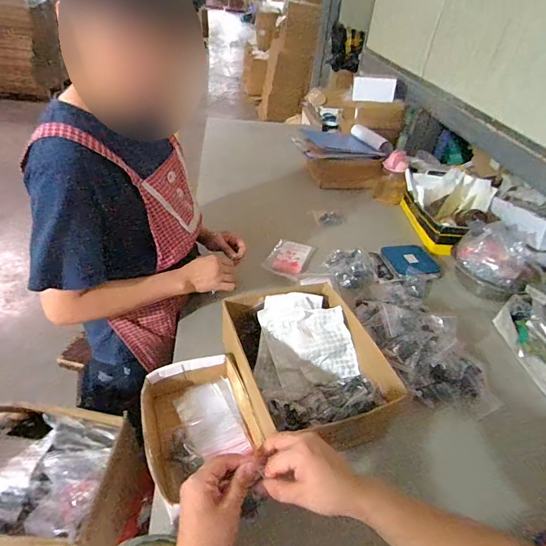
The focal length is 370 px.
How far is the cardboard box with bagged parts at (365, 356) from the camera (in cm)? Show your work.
Edge pixels: (235, 367), (393, 368)
Actual size: about 31.6 cm
Size in pixels = sqrt((393 - 235)^2 + (368 - 367)^2) = 158 px
Depth = focal length * actual size / size in pixels = 370 * 31.6 / 158 = 74.0 cm
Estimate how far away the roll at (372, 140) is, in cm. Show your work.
Edge pixels: (352, 127), (391, 151)
Actual size: about 20.0 cm
Size in pixels = sqrt((391 - 352)^2 + (151 - 127)^2) = 46 px
Depth = focal length * actual size / size in pixels = 370 * 20.0 / 46 = 160.9 cm
